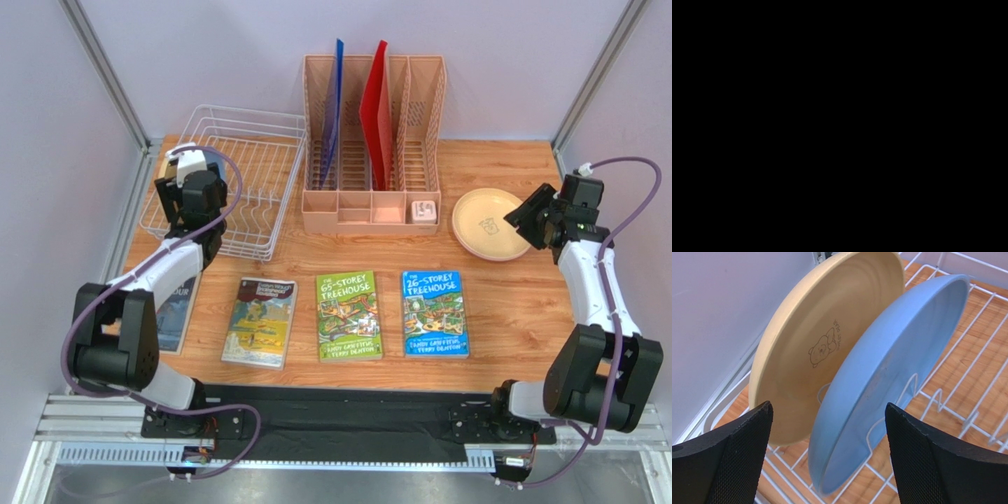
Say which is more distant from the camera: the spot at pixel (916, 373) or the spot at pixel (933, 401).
spot at pixel (933, 401)
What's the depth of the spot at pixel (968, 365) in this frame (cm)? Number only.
31.4
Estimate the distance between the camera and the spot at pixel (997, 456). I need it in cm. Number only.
6.9
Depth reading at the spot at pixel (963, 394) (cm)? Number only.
29.8
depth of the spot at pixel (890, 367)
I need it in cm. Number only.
19.1
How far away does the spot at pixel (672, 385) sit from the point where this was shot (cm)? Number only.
31.0
